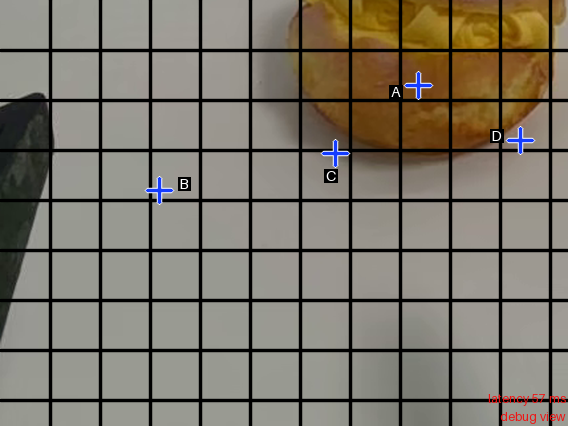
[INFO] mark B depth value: 23.8 centimeters
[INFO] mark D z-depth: 23.4 centimeters
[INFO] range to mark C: 23.9 centimeters
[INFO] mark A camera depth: 21.1 centimeters
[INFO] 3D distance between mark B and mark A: 7.7 centimeters
